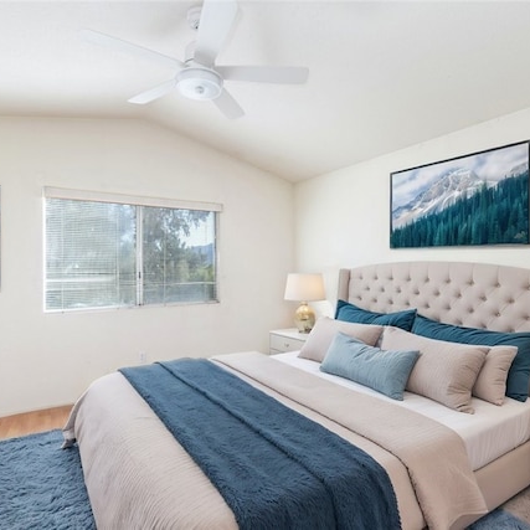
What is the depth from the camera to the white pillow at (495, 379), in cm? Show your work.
Edge pixels: (502, 345), (488, 402)
Physical size across the view ≈ 34.7 cm
Size in the image = √((502 - 488)² + (402 - 345)²) = 59 px
Focal length ≈ 370 px
Depth = focal length × physical size / size in the image = 370 × 34.7 / 59 = 217.6 cm
